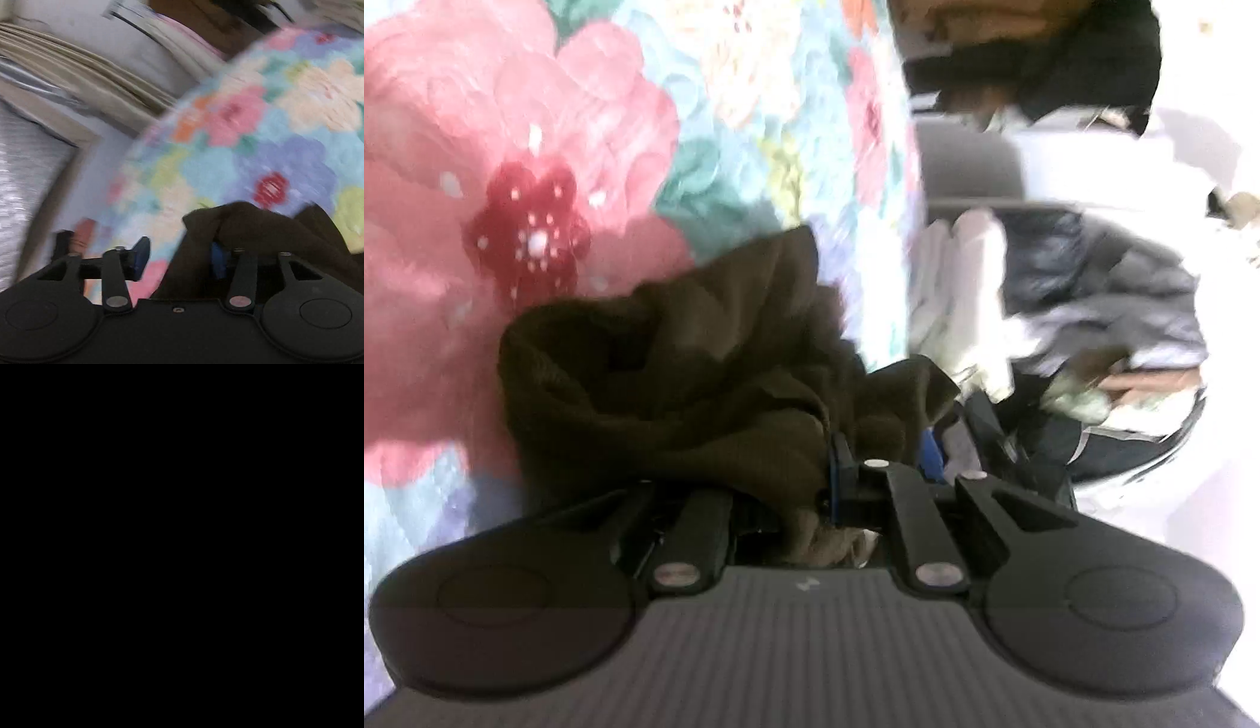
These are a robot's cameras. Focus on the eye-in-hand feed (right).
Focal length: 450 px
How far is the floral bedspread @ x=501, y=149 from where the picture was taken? approx. 8.9 centimetres
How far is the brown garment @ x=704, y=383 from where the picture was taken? approx. 12.9 centimetres
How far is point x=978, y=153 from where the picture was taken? approx. 119.5 centimetres
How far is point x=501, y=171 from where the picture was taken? approx. 9.2 centimetres
